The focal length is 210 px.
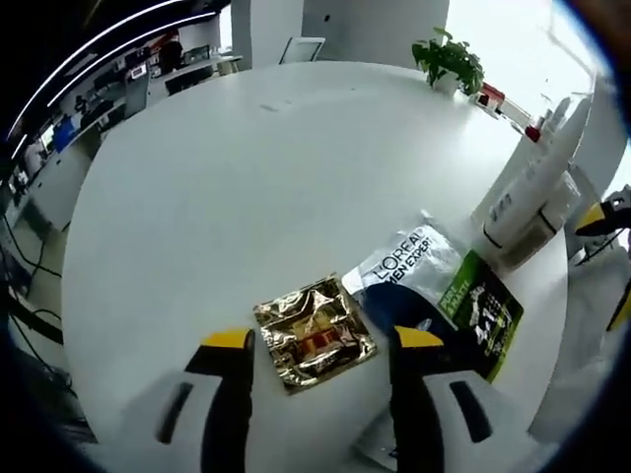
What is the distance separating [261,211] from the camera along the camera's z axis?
177mm

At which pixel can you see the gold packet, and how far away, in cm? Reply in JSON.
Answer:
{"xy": [315, 330], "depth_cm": 12.2}

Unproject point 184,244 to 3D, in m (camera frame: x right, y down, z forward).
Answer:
(-0.117, 0.008, 0.153)

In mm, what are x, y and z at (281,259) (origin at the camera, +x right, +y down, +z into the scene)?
(-28, 18, 151)

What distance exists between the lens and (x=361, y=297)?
0.14m

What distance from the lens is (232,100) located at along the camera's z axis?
37.0 centimetres

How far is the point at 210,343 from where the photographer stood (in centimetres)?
7.8

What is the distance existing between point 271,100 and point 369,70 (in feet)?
2.15

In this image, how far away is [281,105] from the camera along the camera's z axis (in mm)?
331

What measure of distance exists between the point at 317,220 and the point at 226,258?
0.08 metres

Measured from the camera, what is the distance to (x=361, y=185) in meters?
0.20

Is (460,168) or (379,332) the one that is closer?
(379,332)

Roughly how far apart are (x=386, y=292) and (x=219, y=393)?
12.0cm

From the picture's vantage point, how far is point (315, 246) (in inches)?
6.26

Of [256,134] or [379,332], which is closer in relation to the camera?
[379,332]

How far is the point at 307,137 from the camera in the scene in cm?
25.5

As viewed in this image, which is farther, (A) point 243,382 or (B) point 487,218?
(B) point 487,218

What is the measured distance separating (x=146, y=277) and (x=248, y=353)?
0.13 metres
